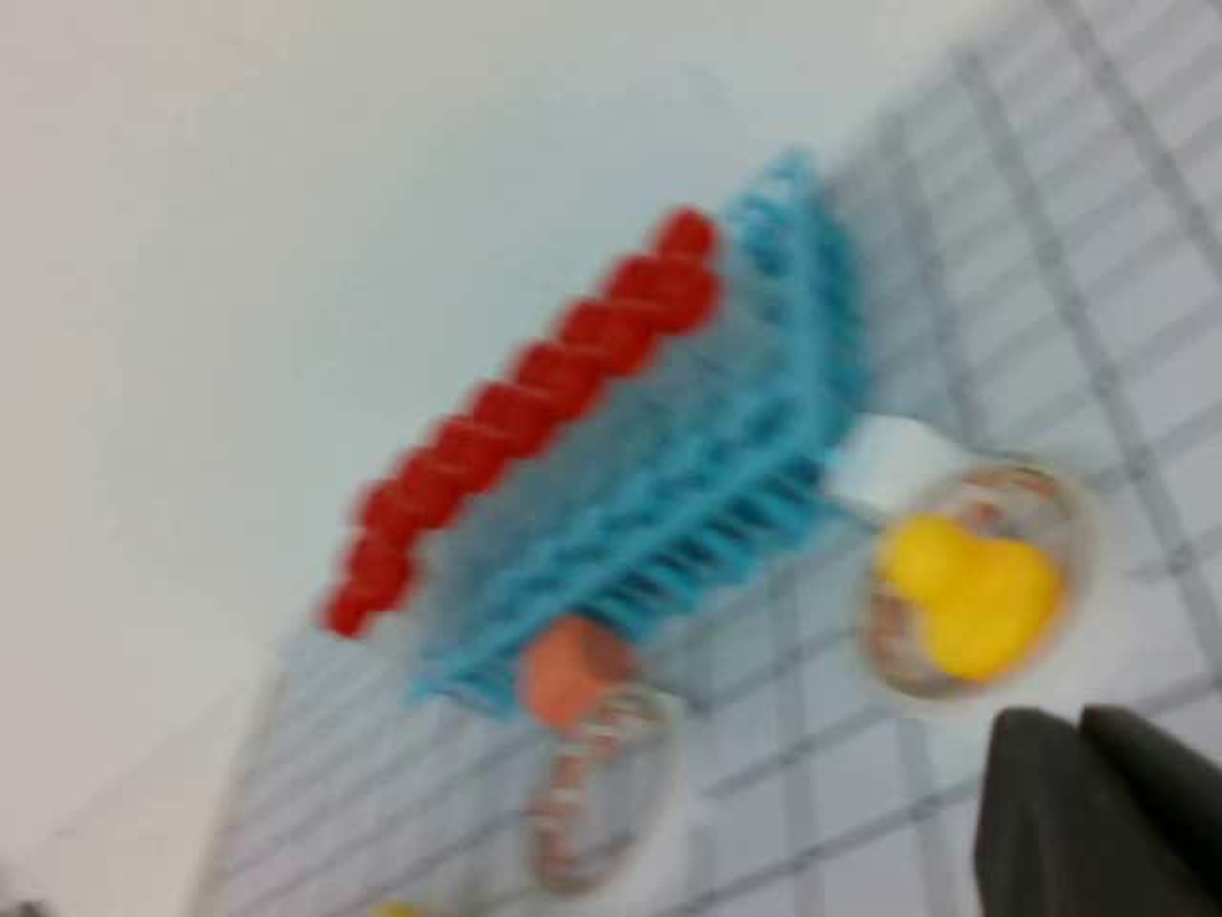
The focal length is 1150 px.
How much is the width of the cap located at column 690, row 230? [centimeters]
~2.4 centimeters
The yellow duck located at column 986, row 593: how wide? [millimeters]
~48 millimeters
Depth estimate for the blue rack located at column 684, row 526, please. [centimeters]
~44.6 centimeters
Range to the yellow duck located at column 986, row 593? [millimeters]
~339 millimeters
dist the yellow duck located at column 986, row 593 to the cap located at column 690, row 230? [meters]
~0.185 meters
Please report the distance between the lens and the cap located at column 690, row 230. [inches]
~17.5 inches
